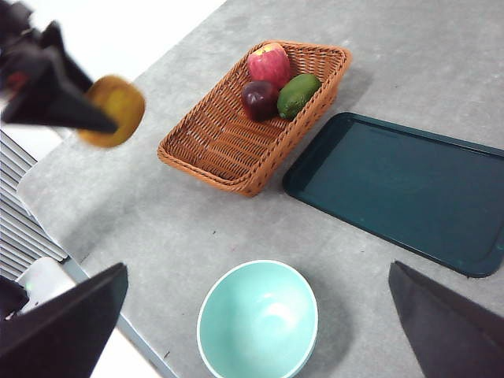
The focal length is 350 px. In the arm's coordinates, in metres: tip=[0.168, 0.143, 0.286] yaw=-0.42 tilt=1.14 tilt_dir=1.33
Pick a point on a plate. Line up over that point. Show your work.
Plate: pixel (402, 185)
Where the gripper would land: below the picture
Gap right in the picture ≈ 0.090 m
Gap up in the picture ≈ 0.232 m
Picture right, in the arm's axes = (cos(yaw), sin(yaw)) = (cos(-0.42), sin(-0.42)) = (0.913, -0.408)
Picture up, in the arm's axes = (-sin(yaw), cos(yaw)) = (0.408, 0.913)
Move = gap right * picture right + gap up * picture up = 0.090 * (0.913, -0.408) + 0.232 * (0.408, 0.913) = (0.177, 0.175) m
Goal = tip + move = (0.168, 0.143) + (0.177, 0.175) = (0.345, 0.318) m
Distance to move = sqrt(0.177^2 + 0.175^2) = 0.249 m
Lined up to begin with (within 0.02 m)? 0.249 >= 0.02, so no
